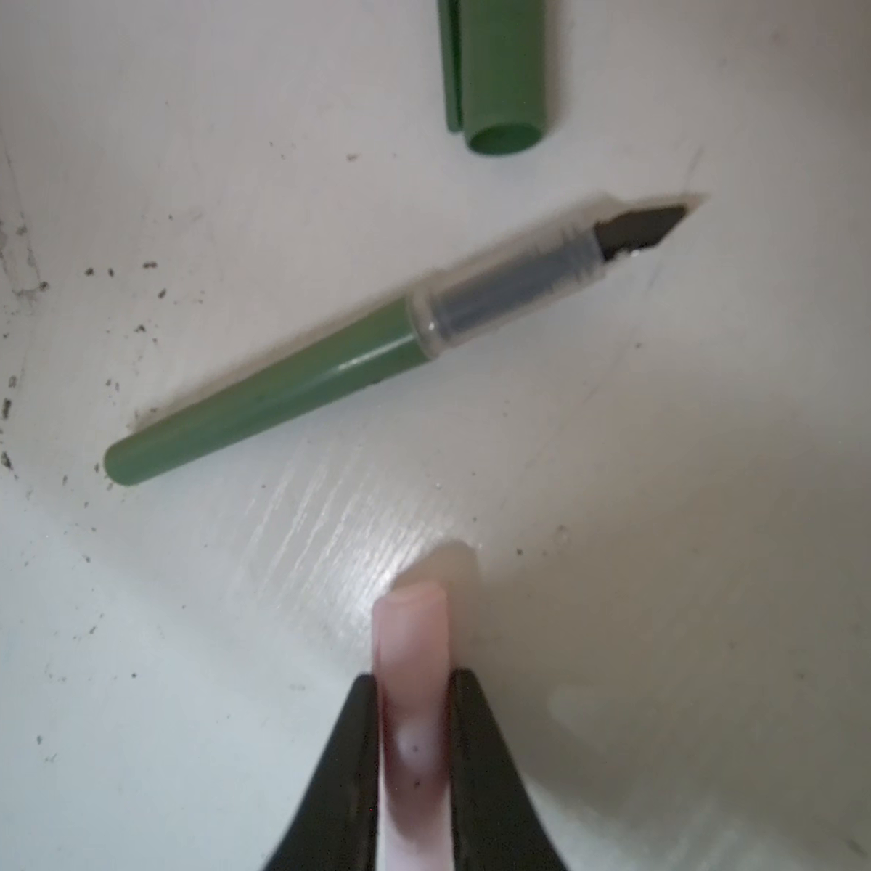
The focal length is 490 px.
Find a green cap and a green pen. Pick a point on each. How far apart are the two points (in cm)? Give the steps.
Green cap: at (491, 31), depth ≈ 7.2 cm
Green pen: at (428, 321), depth ≈ 8.0 cm
Gap in the image plane ≈ 3.9 cm
Depth gap = 8.0 − 7.2 = 0.8 cm
Straight-line distance = √(gap in the image plane² + depth gap²) = √(3.9² + 0.8²) = 4.0 cm
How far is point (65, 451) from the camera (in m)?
0.123
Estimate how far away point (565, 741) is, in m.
0.092
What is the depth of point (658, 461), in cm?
8.1
